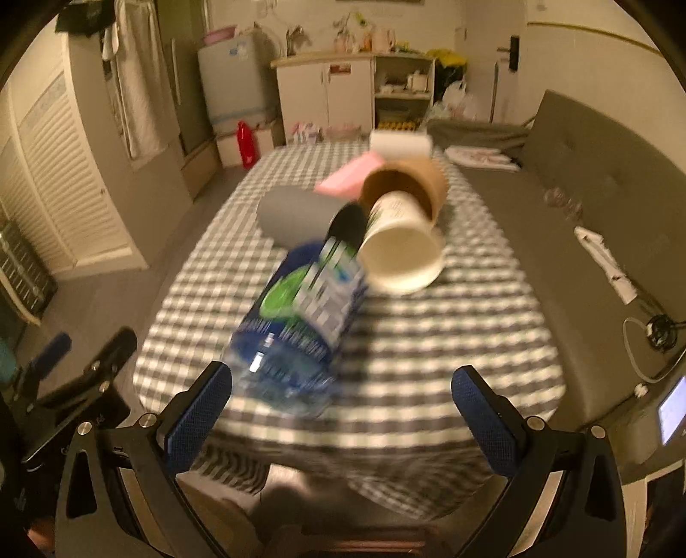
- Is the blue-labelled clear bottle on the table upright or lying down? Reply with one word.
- Lying
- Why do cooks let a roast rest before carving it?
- Resting helps the meat hold on to its juices, so it stays moist when it is sliced.
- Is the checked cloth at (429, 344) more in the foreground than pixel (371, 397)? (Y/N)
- N
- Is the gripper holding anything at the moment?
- No, its jaws are open and nothing is between them.
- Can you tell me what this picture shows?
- An open gripper faces a table with a checked cloth, where a blue-labelled bottle, some cups and a few other items lie, with a grey sofa on the right and a white cabinet at the back.
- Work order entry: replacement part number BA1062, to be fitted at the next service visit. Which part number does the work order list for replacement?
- The work order lists part number BA1062.
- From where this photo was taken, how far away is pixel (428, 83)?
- Roughly 1598 millimeters.
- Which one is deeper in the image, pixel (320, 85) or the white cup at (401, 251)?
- Pixel (320, 85) is farther.
